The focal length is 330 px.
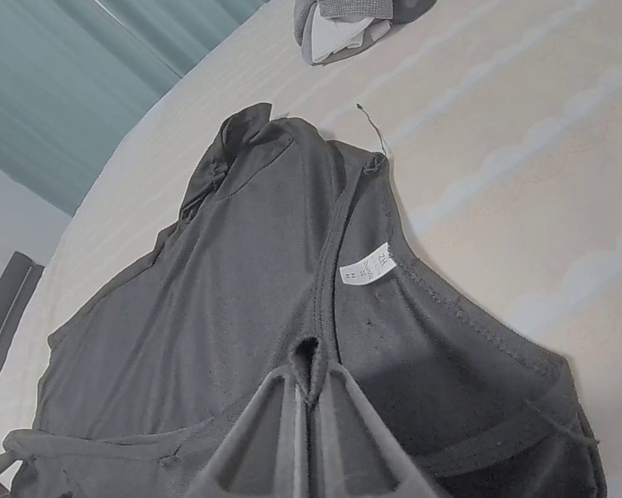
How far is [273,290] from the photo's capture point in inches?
8.68

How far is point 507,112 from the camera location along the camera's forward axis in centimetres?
17.3

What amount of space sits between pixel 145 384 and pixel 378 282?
0.217 m

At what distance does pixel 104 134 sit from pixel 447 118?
2.140 meters

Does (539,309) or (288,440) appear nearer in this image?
(288,440)

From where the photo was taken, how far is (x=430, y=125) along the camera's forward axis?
210 mm

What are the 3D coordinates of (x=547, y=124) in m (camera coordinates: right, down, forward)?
(0.132, -0.064, 0.152)

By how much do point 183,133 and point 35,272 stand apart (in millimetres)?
2201

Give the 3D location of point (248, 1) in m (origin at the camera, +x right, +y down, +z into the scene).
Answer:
(-0.283, -1.121, 1.244)

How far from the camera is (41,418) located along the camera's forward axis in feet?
1.188

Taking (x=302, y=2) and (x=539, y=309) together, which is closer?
(x=539, y=309)

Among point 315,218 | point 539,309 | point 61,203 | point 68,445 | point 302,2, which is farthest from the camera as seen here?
point 61,203

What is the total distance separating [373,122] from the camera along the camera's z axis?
25.1 centimetres

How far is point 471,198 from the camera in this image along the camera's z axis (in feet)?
0.547

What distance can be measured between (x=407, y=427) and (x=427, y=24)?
33.2 centimetres

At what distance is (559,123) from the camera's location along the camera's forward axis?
14.7cm

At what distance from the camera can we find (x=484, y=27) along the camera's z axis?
8.52 inches

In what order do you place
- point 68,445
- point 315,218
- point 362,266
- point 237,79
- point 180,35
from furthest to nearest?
1. point 180,35
2. point 237,79
3. point 68,445
4. point 315,218
5. point 362,266

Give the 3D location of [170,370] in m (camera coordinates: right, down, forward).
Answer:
(-0.109, 0.098, 0.246)

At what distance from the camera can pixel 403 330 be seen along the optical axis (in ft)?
0.505

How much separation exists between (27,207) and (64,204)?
0.286 meters

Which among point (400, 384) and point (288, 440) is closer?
point (288, 440)

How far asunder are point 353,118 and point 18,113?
2341 millimetres
